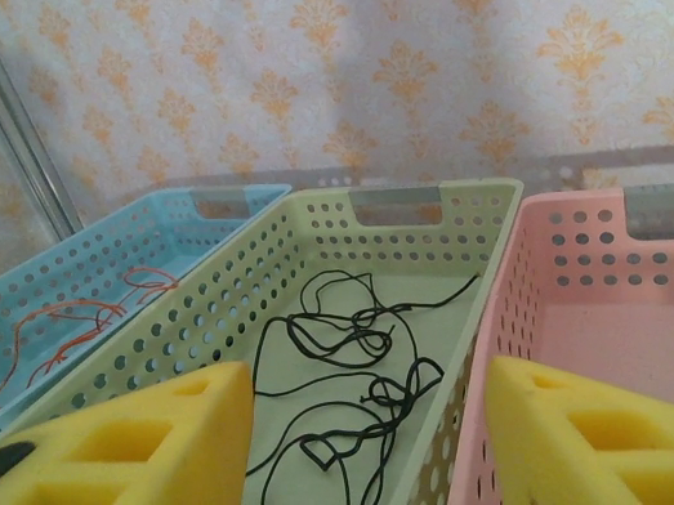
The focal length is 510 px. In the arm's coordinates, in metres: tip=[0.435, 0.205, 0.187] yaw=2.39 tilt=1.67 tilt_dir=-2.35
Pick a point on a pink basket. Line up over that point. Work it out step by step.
Pink basket: at (590, 260)
Spot straight below the gripper: below the image
Error right in the image ≈ 0.125 m
Error up in the image ≈ 0.219 m
Image right, in the arm's axes = (cos(yaw), sin(yaw)) = (cos(2.39), sin(2.39)) = (-0.731, 0.683)
Image up, in the arm's axes = (-sin(yaw), cos(yaw)) = (-0.683, -0.731)
Move = error right × image right + error up × image up = 0.125 × (-0.731, 0.683) + 0.219 × (-0.683, -0.731) = (-0.241, -0.075) m
New position = tip + move = (0.435, 0.205) + (-0.241, -0.075) = (0.194, 0.130) m
Length of the move = √((-0.241)² + (-0.075)²) = 0.252 m
Lined up before moving (within 0.02 m)? 0.252 ≥ 0.02, so no
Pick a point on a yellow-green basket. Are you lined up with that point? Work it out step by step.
Yellow-green basket: at (436, 202)
Spot straight below the gripper: below the image
Error right in the image ≈ 0.037 m
Error up in the image ≈ 0.286 m
Image right, in the arm's axes = (cos(yaw), sin(yaw)) = (cos(2.39), sin(2.39)) = (-0.731, 0.683)
Image up, in the arm's axes = (-sin(yaw), cos(yaw)) = (-0.683, -0.731)
Move = error right × image right + error up × image up = 0.037 × (-0.731, 0.683) + 0.286 × (-0.683, -0.731) = (-0.222, -0.184) m
New position = tip + move = (0.435, 0.205) + (-0.222, -0.184) = (0.213, 0.021) m
Length of the move = √((-0.222)² + (-0.184)²) = 0.288 m
Lined up (within 0.02 m)? 0.288 ≥ 0.02, so no
